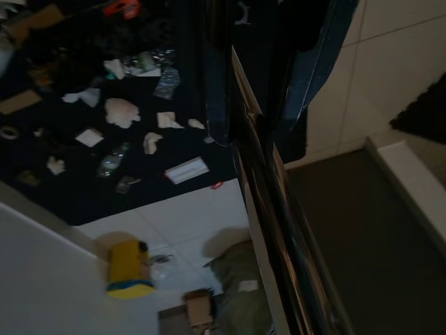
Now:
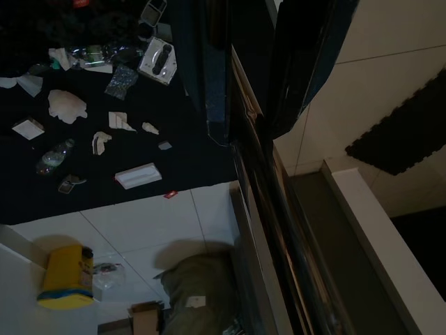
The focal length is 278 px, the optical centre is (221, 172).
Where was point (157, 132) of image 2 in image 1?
[202, 127]
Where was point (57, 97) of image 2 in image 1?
[113, 105]
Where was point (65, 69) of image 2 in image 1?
[119, 78]
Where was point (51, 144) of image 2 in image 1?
[109, 148]
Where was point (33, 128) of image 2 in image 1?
[93, 135]
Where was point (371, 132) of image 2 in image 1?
[417, 102]
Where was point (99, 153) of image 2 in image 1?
[151, 152]
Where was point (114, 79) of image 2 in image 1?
[162, 82]
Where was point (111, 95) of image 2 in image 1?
[159, 97]
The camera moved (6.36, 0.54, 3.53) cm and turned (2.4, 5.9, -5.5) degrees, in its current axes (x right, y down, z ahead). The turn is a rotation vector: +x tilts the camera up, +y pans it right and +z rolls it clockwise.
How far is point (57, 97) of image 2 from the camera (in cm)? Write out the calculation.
Same point in image 1: (113, 105)
Lens distortion: small
Corrected for the turn = (113, 105) rotated by (-2.4, -5.9, 5.5) degrees = (87, 103)
Disparity in x = 87 - 57 = 30 px
Pixels from centre = 87 - 221 = -134 px
Depth = (focal length * move right - pixels from centre * move ahead) / disparity = (278 * 6.36 - (-134) * 3.53) / 30 = (1768.08 - (-473.02)) / 30 = 2241.1 / 30 = 74.7 cm
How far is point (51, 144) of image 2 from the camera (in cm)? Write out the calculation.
Same point in image 1: (109, 148)
Lens distortion: small
Corrected for the turn = (109, 148) rotated by (-2.4, -5.9, 5.5) degrees = (77, 146)
Disparity in x = 77 - 51 = 26 px
Pixels from centre = 77 - 221 = -144 px
Depth = (focal length * move right - pixels from centre * move ahead) / disparity = (278 * 6.36 - (-144) * 3.53) / 26 = (1768.08 - (-508.32)) / 26 = 2276.4 / 26 = 87.6 cm
